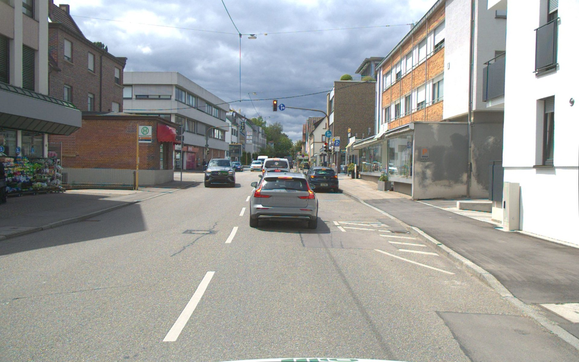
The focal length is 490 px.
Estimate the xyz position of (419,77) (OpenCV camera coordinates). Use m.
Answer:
(8.12, -6.23, 31.50)

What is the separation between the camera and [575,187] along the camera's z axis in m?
10.5

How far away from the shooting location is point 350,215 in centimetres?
1703

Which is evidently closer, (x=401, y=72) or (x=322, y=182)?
(x=322, y=182)

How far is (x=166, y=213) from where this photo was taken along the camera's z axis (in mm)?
16860

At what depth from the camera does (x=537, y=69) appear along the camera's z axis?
474 inches

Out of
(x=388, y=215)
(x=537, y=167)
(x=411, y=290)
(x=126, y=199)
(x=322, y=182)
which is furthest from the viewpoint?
(x=322, y=182)

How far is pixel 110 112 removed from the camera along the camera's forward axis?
35241mm

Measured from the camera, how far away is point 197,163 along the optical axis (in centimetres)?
7561

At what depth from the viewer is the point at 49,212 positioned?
50.3 ft

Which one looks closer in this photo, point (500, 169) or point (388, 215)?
point (500, 169)

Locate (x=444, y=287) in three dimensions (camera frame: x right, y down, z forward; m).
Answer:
(2.14, 1.47, 6.90)

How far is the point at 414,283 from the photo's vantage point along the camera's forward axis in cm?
698

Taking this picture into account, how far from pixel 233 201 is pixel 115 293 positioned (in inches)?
618

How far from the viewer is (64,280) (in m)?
6.74

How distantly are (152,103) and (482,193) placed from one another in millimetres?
50870

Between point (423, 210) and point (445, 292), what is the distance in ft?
40.0

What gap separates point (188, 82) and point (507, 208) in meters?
60.5

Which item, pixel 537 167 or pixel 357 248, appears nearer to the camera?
pixel 357 248

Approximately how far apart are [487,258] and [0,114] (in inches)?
637

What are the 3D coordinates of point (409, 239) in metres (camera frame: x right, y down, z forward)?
(2.79, 1.41, 11.79)

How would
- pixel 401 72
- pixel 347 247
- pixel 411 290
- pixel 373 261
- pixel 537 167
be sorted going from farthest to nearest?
1. pixel 401 72
2. pixel 537 167
3. pixel 347 247
4. pixel 373 261
5. pixel 411 290

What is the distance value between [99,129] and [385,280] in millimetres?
27844
